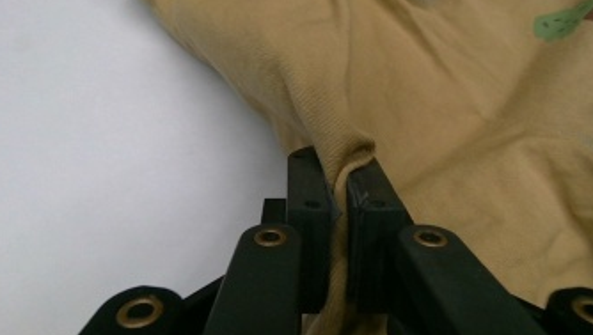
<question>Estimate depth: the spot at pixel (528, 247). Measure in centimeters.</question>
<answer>11.2</answer>
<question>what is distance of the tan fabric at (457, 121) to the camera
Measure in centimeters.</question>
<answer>15.1</answer>
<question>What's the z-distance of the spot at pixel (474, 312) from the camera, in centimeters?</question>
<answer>5.5</answer>
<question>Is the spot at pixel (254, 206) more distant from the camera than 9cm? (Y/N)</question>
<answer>Y</answer>
